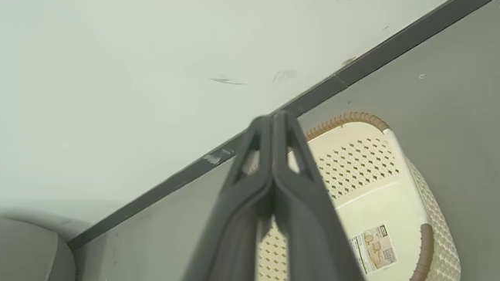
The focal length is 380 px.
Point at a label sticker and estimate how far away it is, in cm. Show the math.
Pixel: (372, 245)
Edge pixels: (366, 231), (381, 269)
Apparent size = sqrt((381 - 366)^2 + (269 - 231)^2) = 41 px
True size ≈ 4.8 cm
Depth = focal length * true size / apparent size = 380 * 4.8 / 41 = 44.5 cm
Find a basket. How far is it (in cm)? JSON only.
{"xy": [393, 220], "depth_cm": 48.2}
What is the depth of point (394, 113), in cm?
56.3
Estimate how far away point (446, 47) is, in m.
0.553
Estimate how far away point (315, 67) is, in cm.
65.4
